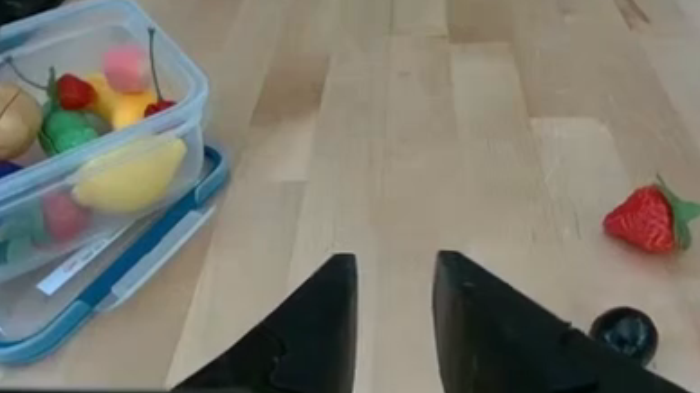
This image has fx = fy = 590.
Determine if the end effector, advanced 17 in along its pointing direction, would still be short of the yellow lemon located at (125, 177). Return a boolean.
false
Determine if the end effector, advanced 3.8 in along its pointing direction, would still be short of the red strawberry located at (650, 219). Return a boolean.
true
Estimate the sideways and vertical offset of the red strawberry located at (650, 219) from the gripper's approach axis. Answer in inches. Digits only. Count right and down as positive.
[+5.3, +2.2]
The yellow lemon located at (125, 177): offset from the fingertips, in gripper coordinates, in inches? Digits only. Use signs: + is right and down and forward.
[-4.8, +1.7, +7.2]
